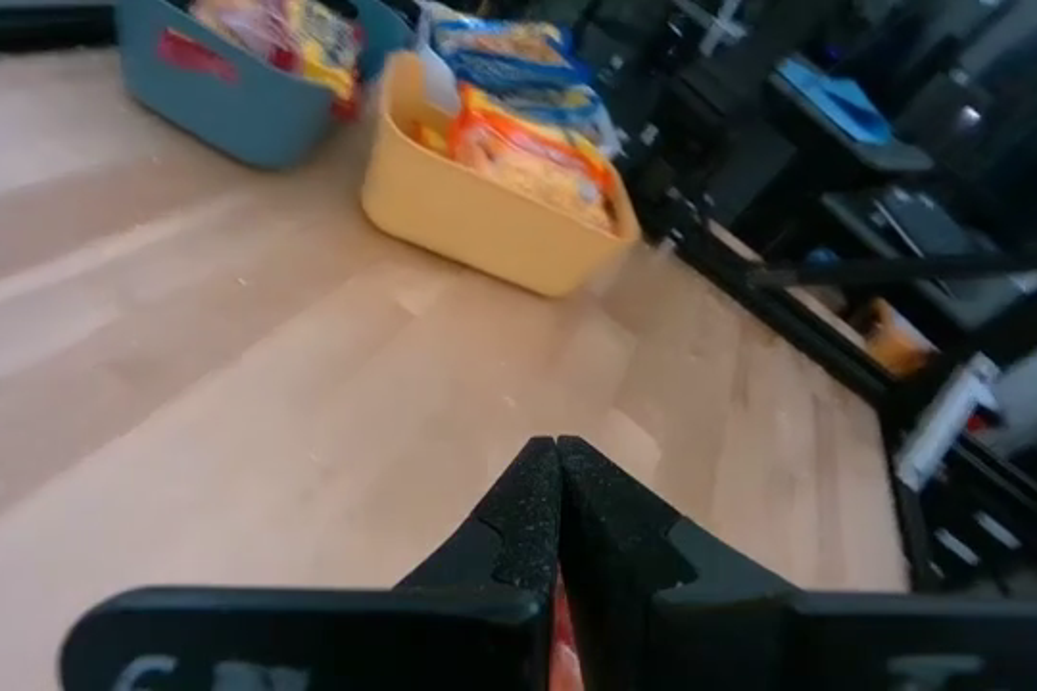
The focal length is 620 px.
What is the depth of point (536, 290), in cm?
49.4
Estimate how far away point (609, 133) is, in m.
0.58
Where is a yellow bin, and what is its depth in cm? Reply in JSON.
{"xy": [434, 202], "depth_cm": 43.1}
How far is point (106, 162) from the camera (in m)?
0.36
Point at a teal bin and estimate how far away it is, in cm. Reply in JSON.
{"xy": [250, 108], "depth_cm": 38.7}
